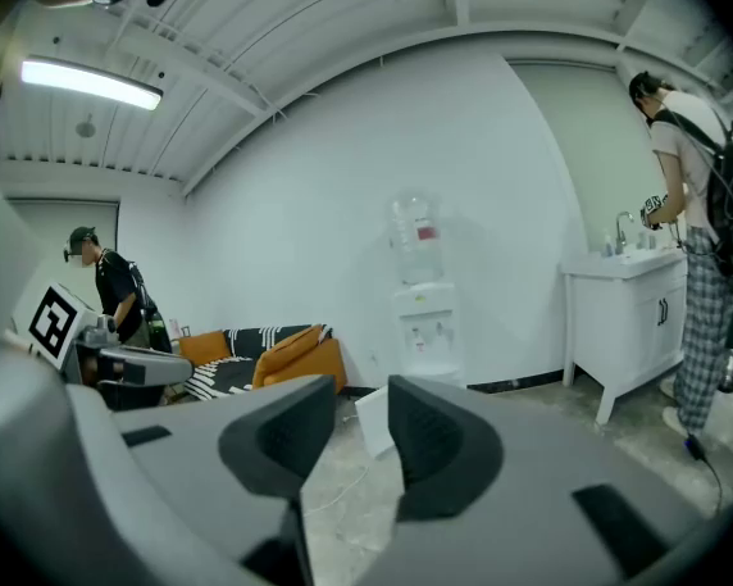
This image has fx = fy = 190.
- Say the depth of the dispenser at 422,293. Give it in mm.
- About 856 mm.
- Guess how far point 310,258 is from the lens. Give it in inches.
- Approximately 59.3 in.
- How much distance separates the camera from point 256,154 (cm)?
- It's 163.9 cm away.
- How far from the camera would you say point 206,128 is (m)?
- Roughly 1.417 m from the viewpoint.
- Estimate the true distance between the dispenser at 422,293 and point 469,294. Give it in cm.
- Looks like 46.6 cm.
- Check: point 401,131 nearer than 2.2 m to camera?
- yes
